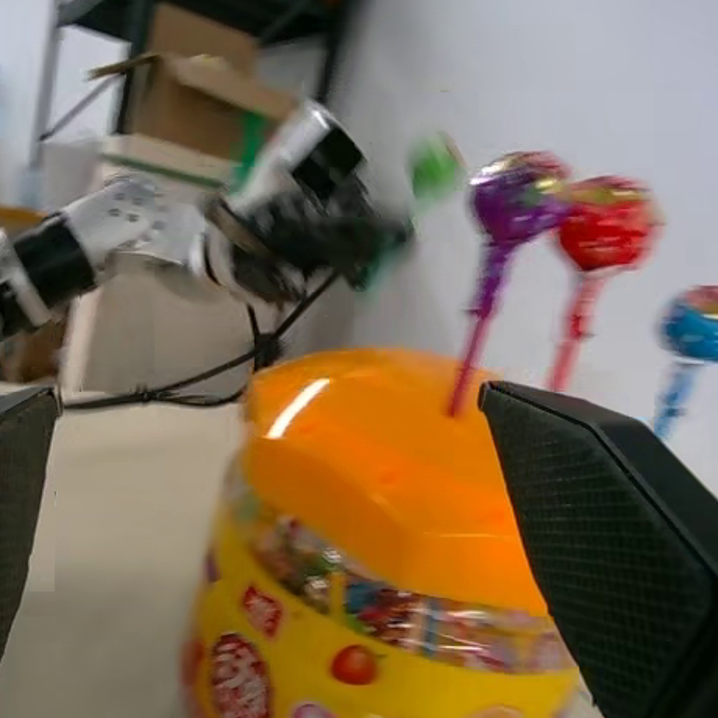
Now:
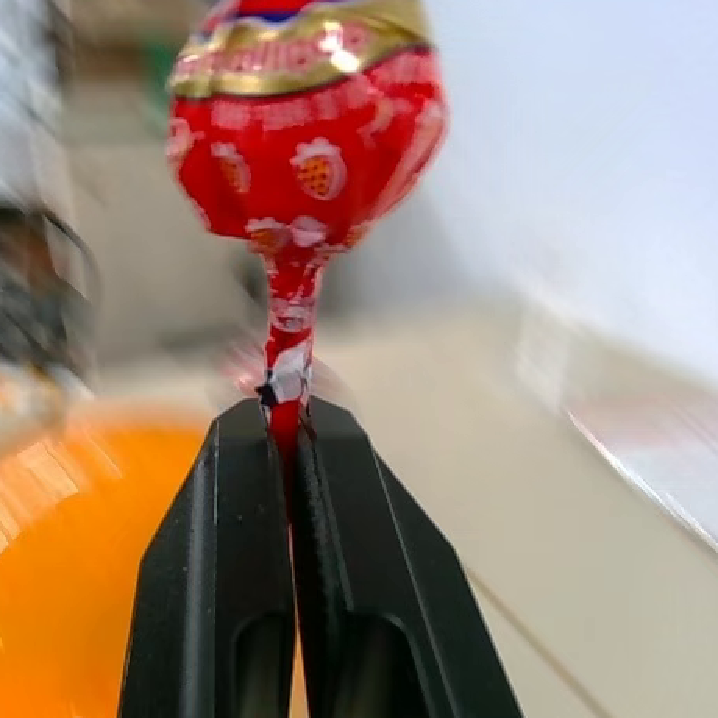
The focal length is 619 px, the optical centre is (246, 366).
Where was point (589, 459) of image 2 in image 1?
hidden
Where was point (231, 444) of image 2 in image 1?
on the gripper
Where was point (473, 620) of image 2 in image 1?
on the gripper
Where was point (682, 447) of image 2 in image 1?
hidden
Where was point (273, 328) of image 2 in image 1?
moved
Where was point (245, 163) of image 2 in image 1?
moved
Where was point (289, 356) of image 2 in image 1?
moved
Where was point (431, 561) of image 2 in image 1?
on the gripper
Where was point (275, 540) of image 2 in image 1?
on the gripper
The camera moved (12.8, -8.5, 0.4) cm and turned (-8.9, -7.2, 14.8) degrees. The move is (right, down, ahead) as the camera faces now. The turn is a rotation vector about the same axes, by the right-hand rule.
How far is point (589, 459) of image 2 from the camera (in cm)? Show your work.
In image 1: hidden, so can't triangulate
Estimated depth ≈ 50.6 cm
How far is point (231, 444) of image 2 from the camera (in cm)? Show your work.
In image 1: it moves with the camera, so can't triangulate
Estimated depth ≈ 7.7 cm
